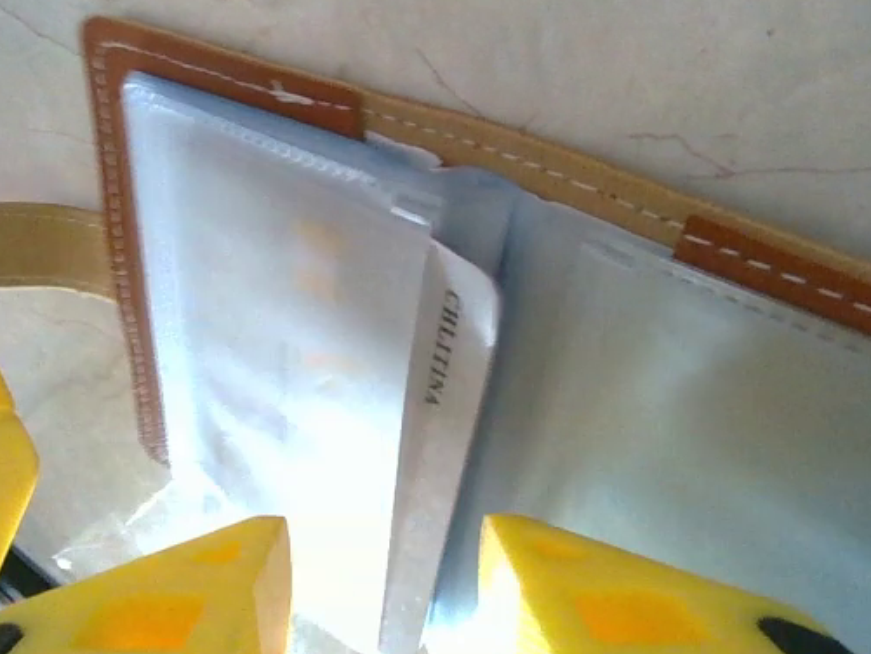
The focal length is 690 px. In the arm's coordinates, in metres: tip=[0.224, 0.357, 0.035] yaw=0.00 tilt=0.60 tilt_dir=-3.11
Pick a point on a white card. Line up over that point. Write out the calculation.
White card: at (454, 369)
Where the gripper would land: (427, 498)
Gap right in the picture ~ 0.003 m
Gap up in the picture ~ 0.024 m
Picture right, in the arm's axes = (cos(yaw), sin(yaw)) = (cos(0.00), sin(0.00)) = (1.000, 0.000)
Picture up, in the arm's axes = (-sin(yaw), cos(yaw)) = (0.000, 1.000)
Move = gap right * picture right + gap up * picture up = 0.003 * (1.000, 0.000) + 0.024 * (0.000, 1.000) = (0.003, 0.024) m
Target = tip + move = (0.224, 0.357) + (0.003, 0.024) = (0.227, 0.381) m
Distance to move = sqrt(0.003**2 + 0.024**2) = 0.024 m
Lined up before moving (within 0.02 m)? 0.024 >= 0.02, so no
